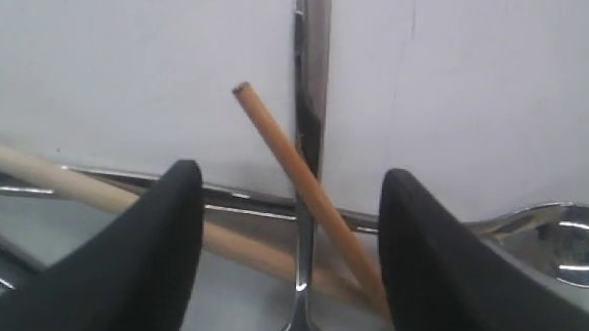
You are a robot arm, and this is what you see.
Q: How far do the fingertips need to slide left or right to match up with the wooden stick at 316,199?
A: The lateral shift required before the jaws line up with the wooden stick at 316,199 is 0.6 centimeters right.
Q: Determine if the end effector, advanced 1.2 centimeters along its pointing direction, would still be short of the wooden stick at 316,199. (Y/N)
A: Y
